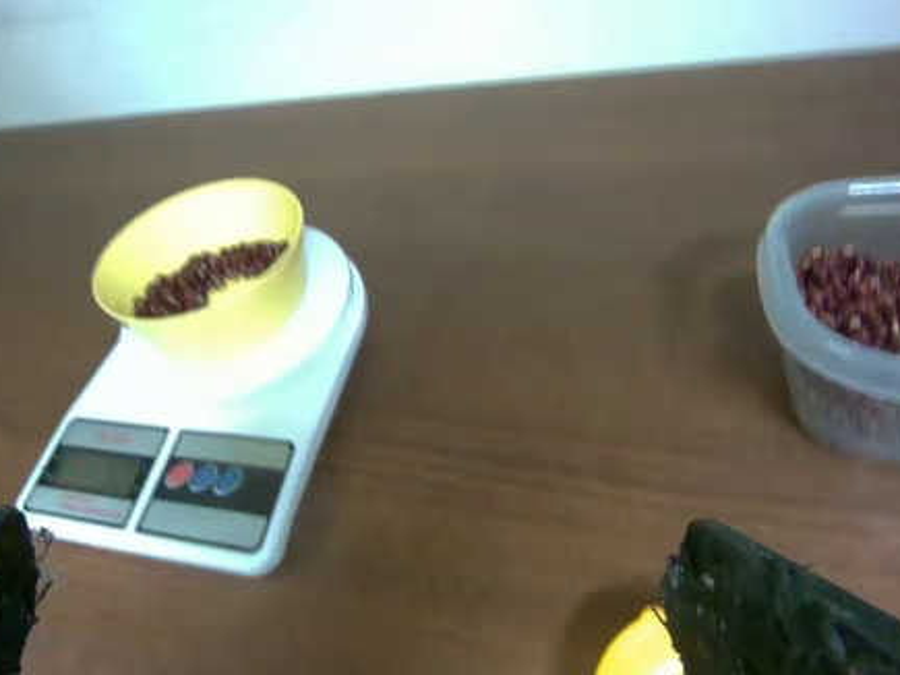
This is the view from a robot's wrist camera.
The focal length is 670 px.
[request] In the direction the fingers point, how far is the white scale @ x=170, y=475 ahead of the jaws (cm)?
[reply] 19.7 cm forward.
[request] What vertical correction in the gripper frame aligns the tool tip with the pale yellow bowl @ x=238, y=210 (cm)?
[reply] Move the gripper 4.9 cm down.
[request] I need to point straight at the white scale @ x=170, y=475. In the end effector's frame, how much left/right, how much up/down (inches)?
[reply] Shift 3.8 in to the left and 5.8 in down.
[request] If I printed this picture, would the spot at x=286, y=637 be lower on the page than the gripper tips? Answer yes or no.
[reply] Yes.
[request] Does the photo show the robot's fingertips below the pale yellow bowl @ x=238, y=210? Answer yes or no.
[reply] Yes.
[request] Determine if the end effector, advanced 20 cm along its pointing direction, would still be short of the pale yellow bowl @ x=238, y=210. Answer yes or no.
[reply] yes
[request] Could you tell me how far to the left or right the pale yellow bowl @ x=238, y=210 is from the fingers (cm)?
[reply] Something like 7.7 cm to the left.
